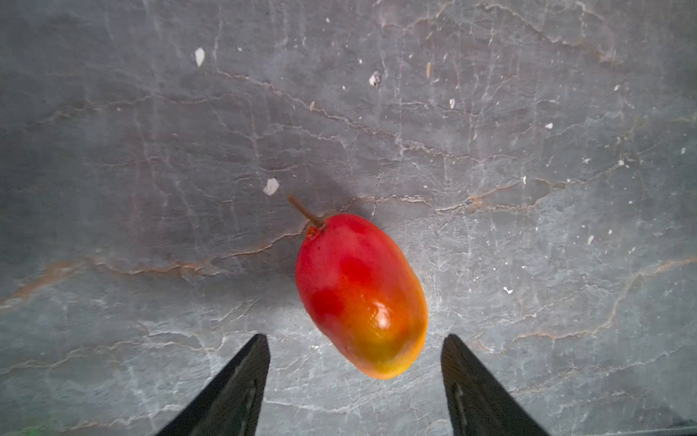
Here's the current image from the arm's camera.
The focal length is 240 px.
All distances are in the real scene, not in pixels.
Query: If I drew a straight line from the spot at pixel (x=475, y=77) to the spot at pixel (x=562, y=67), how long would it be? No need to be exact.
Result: Approx. 6 cm.
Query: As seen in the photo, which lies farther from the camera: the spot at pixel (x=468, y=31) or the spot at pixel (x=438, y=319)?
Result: The spot at pixel (x=438, y=319).
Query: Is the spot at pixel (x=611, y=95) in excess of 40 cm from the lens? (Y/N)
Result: N.
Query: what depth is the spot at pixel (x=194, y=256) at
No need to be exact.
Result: Approx. 12 cm.
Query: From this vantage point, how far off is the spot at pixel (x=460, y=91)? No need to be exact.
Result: Approx. 14 cm.
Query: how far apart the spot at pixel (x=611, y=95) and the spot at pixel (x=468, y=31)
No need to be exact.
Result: Approx. 12 cm.
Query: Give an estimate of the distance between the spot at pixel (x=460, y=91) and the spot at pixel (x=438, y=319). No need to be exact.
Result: Approx. 13 cm.
